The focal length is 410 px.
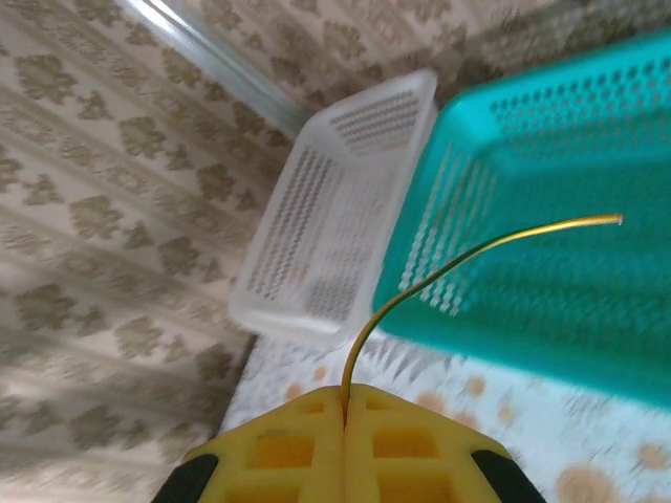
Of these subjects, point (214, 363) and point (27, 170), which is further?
point (214, 363)

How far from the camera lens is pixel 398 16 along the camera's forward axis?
0.501 m

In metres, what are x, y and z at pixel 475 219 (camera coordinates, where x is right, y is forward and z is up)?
(0.146, 0.437, 0.034)

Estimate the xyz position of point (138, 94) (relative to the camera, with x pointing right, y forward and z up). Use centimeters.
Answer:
(-30.6, 62.3, 24.0)

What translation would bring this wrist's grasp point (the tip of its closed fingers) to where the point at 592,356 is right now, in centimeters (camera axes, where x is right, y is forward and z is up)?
(15.6, 15.7, -3.0)

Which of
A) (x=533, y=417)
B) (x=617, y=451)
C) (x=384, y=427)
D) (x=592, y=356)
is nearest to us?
(x=384, y=427)

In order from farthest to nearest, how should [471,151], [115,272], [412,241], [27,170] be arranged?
[115,272] > [27,170] > [471,151] > [412,241]

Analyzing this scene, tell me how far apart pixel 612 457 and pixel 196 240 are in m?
0.613

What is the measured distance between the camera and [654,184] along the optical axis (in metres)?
0.346

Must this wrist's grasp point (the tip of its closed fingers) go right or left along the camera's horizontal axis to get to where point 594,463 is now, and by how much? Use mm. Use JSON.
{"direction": "right", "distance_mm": 187}

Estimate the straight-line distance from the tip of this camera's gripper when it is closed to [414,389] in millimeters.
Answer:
363

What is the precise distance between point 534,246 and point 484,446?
14.87 inches

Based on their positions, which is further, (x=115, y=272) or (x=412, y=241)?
(x=115, y=272)

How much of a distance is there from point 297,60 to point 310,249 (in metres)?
0.302

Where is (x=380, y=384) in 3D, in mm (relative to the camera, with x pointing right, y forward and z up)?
(47, 466, -152)

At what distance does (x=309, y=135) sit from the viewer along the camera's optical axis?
65.0 centimetres

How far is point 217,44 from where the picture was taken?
0.663 meters

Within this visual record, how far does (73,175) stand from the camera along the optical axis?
1.883ft

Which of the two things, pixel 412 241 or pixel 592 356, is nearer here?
pixel 592 356

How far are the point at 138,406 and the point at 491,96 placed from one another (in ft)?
2.146

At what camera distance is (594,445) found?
0.301 m

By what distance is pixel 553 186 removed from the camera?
41.3 cm

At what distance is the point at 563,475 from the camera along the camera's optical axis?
307 mm

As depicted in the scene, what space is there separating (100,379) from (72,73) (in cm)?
44.2

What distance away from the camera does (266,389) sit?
0.606 meters

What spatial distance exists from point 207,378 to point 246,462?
70.7 cm

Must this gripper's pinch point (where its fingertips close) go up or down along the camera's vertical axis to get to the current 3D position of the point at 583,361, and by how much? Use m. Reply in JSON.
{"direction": "down", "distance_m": 0.031}
